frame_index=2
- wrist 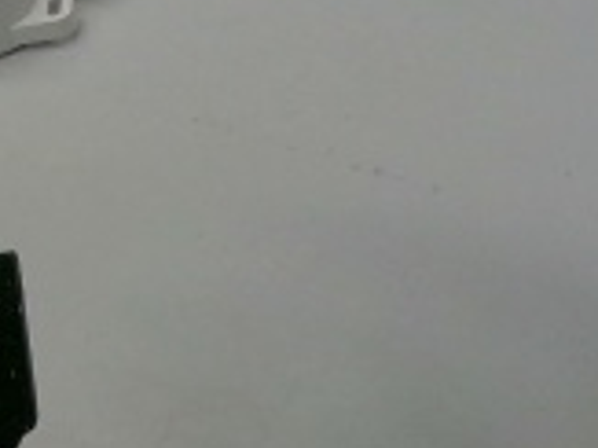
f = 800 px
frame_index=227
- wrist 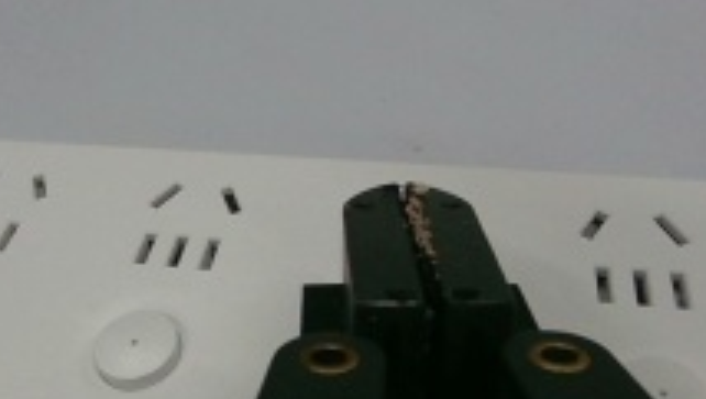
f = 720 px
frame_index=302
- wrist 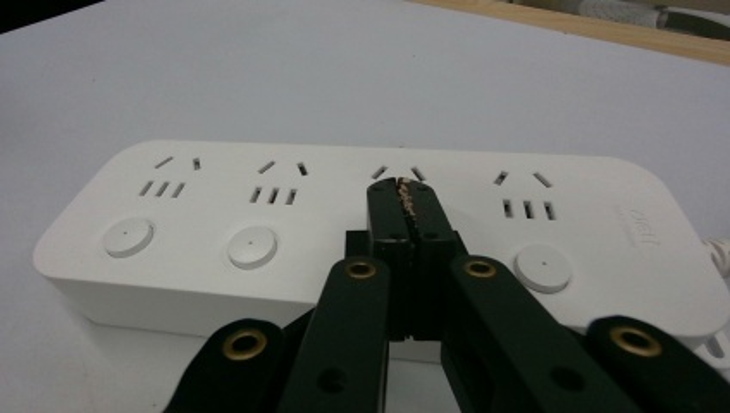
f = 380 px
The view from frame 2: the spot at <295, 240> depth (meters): 0.180
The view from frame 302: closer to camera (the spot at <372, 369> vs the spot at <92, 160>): spot at <372, 369>
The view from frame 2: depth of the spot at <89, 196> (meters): 0.193
